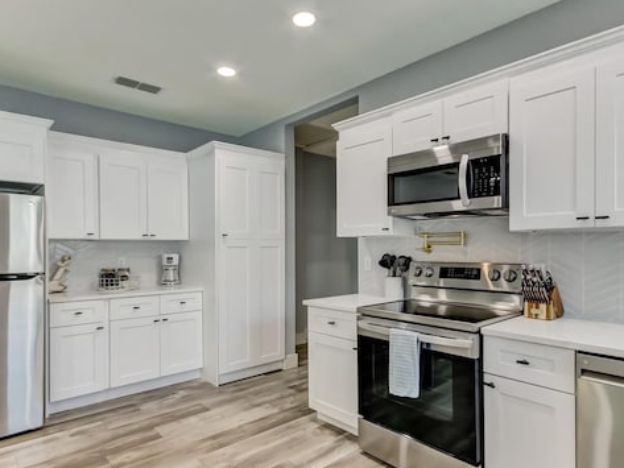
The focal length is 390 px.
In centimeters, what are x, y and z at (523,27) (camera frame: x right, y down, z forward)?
(138, -135, 262)

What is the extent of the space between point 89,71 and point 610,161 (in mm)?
3700

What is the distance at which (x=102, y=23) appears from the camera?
260 cm

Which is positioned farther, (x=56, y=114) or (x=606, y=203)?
(x=56, y=114)

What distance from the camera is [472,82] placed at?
2433mm

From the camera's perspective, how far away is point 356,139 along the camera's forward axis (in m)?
3.15

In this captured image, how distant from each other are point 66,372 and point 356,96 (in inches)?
139

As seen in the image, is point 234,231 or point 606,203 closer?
point 606,203

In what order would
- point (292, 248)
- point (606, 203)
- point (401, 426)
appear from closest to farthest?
point (606, 203), point (401, 426), point (292, 248)

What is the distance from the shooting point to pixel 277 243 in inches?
171

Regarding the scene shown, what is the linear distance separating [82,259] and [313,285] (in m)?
3.05

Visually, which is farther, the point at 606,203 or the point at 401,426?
the point at 401,426

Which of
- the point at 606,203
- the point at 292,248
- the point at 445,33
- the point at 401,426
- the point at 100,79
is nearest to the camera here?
the point at 606,203

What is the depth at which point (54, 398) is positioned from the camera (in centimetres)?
322

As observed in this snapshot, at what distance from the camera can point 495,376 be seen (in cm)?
198

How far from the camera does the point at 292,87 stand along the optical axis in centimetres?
367

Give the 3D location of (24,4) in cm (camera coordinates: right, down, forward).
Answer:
(-173, -138, 240)

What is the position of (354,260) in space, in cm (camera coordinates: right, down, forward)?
(69, 44, 645)

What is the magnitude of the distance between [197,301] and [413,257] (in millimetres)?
2260

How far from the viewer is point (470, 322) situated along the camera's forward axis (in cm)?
210

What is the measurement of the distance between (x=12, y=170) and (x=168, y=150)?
1582 mm

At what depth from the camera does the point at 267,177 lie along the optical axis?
4283 millimetres

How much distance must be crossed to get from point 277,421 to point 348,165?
2119 millimetres
